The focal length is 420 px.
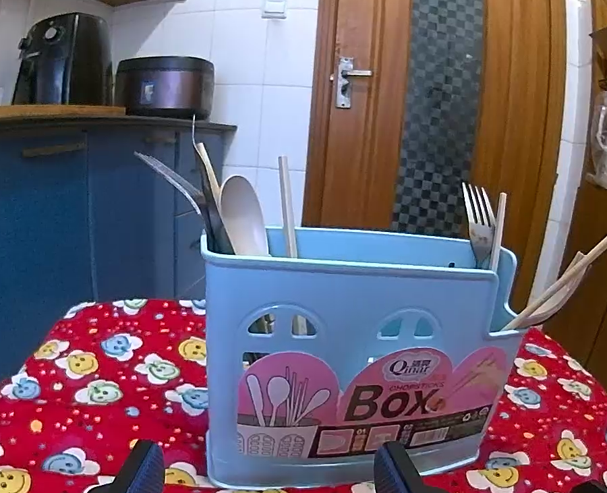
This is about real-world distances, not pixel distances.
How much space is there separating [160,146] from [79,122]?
0.331 m

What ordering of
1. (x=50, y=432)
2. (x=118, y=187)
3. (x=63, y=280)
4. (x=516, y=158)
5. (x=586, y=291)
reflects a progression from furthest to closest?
(x=516, y=158) → (x=586, y=291) → (x=118, y=187) → (x=63, y=280) → (x=50, y=432)

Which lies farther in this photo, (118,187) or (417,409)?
(118,187)

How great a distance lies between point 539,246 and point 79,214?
4.595ft

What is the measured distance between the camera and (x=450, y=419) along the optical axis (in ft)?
0.732

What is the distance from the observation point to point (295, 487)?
21.0 centimetres

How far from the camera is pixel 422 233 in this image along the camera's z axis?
140.0cm

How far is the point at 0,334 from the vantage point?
48.8 cm

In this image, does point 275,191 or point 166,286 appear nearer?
point 166,286

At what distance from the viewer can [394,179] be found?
1.364 metres

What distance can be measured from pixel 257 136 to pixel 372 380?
1318 mm

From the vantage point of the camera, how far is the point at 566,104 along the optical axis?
120.3 cm

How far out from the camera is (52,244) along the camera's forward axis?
60.9 cm

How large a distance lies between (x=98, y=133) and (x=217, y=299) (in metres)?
0.669

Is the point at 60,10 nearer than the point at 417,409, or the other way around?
the point at 417,409

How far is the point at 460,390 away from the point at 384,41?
4.291 ft

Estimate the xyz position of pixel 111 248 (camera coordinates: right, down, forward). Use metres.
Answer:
(-0.393, -0.009, 0.800)

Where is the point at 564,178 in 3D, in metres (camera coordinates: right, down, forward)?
(0.915, -0.290, 1.258)

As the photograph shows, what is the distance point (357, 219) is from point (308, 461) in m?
1.234

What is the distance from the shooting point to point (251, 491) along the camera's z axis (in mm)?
187

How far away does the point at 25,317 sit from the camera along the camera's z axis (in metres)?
0.549

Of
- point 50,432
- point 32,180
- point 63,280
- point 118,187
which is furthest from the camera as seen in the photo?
point 118,187

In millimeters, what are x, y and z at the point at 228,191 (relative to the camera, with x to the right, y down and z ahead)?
(-38, -29, 211)
